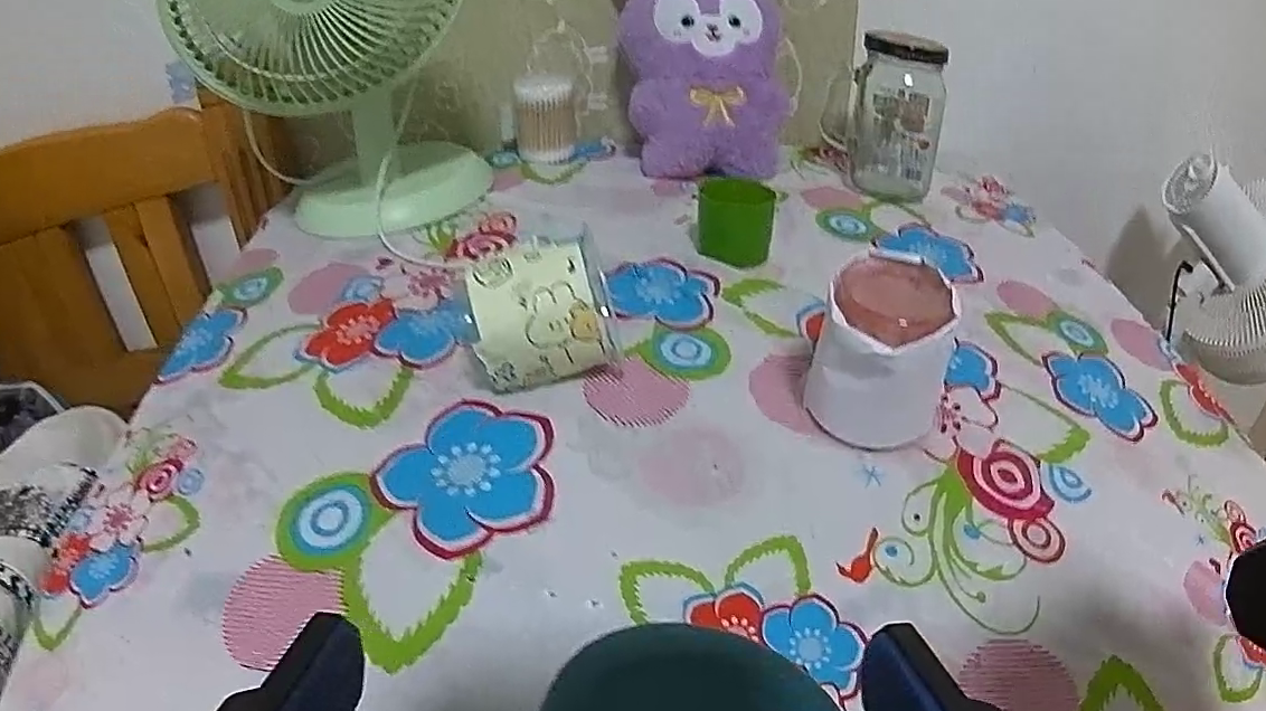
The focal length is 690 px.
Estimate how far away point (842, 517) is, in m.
0.283
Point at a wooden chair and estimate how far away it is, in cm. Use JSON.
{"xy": [76, 245], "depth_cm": 60.3}
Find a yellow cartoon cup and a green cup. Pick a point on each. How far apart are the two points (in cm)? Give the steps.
Yellow cartoon cup: at (540, 318), depth ≈ 31.5 cm
Green cup: at (738, 220), depth ≈ 42.0 cm
Gap across the image ≈ 14.1 cm
Depth gap = 42.0 − 31.5 = 10.5 cm
Straight-line distance = √(gap across the image² + depth gap²) = √(14.1² + 10.5²) = 17.6 cm
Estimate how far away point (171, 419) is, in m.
0.342
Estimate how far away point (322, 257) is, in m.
0.474
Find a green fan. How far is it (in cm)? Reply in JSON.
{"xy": [333, 10], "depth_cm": 34.6}
